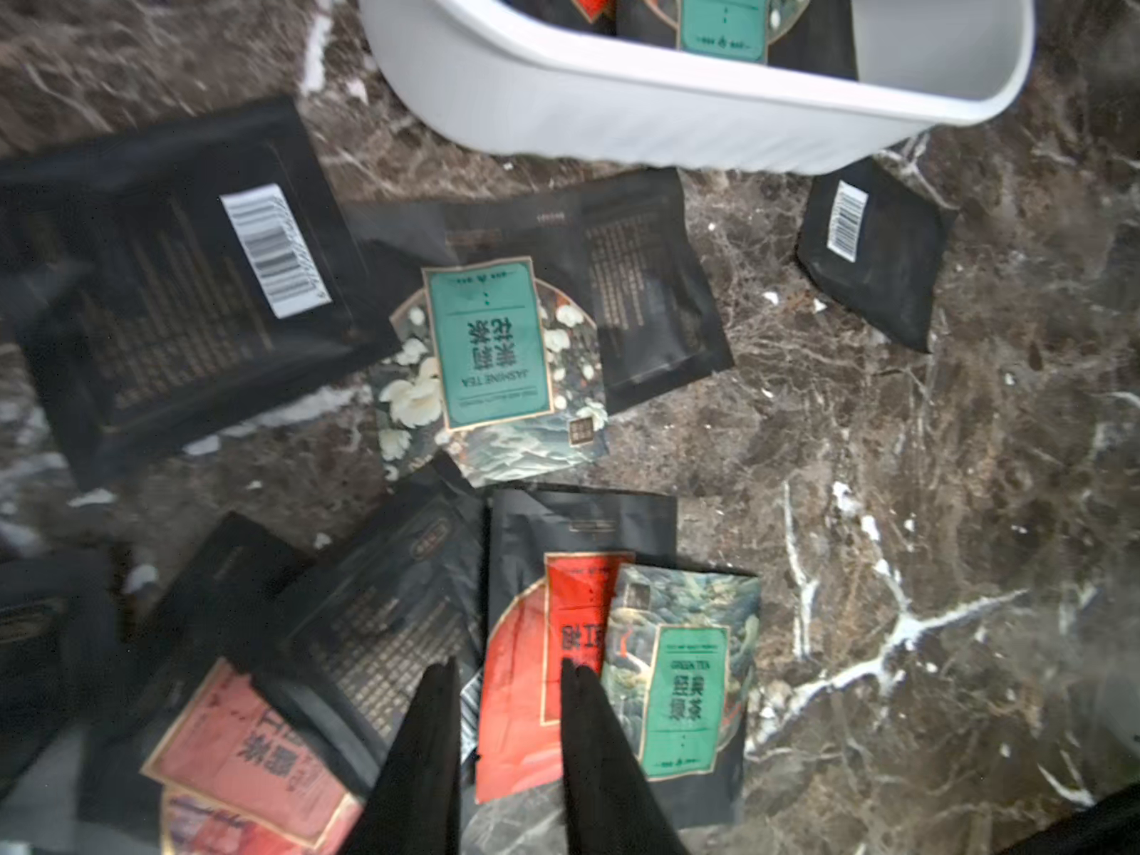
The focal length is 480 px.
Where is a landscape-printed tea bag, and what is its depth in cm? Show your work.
Pixel: (490, 393)
Opposite edges: (401, 348), (593, 324)
Apparent size = sqrt((593 - 401)**2 + (348 - 324)**2) = 193 px
Physical size ~ 6.6 cm
Depth = focal length * physical size / apparent size = 480 * 6.6 / 193 = 16.4 cm
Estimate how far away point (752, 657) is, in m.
0.196
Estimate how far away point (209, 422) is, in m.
0.132
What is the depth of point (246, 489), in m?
0.137
